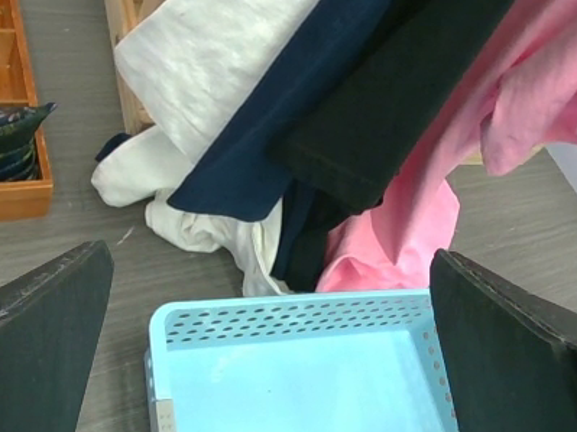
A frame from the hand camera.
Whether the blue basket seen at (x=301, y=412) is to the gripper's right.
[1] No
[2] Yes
[2] Yes
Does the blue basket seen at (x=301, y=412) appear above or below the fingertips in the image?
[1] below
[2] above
[1] below
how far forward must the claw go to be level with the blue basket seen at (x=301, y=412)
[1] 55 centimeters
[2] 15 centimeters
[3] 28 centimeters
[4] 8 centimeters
[4] 8 centimeters
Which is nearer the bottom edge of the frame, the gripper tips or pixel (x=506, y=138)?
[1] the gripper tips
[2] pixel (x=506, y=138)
[1] the gripper tips
